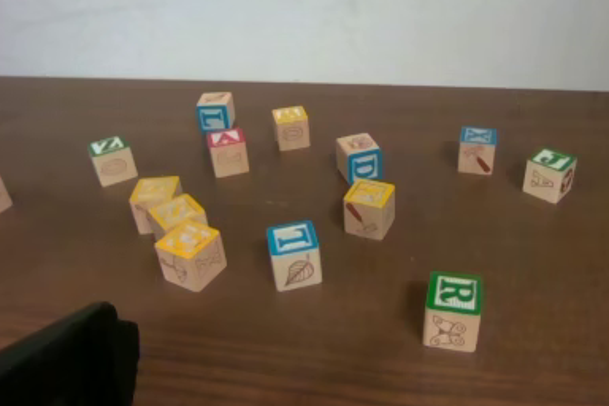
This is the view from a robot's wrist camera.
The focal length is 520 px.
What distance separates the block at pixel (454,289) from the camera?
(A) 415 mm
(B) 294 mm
B
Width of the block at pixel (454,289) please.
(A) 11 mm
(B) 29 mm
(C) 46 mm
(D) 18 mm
B
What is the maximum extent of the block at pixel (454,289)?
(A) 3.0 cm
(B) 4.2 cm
B
